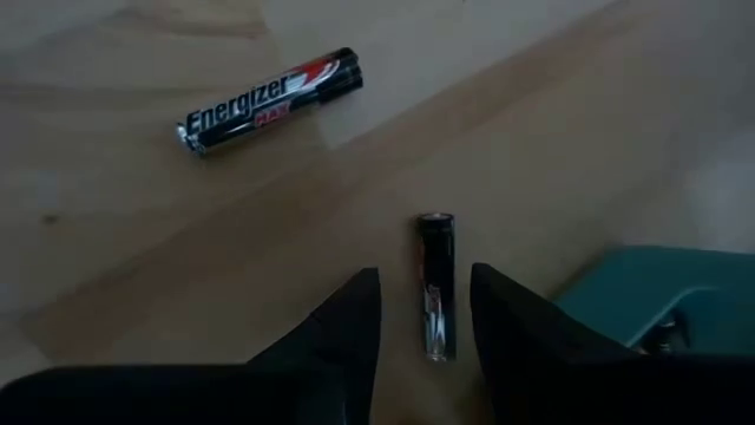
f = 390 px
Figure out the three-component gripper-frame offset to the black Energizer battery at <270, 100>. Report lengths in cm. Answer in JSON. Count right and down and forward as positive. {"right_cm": -3.5, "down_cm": -4.9, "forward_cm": -0.8}
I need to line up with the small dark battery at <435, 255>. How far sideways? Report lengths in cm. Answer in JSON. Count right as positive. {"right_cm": 0.5}
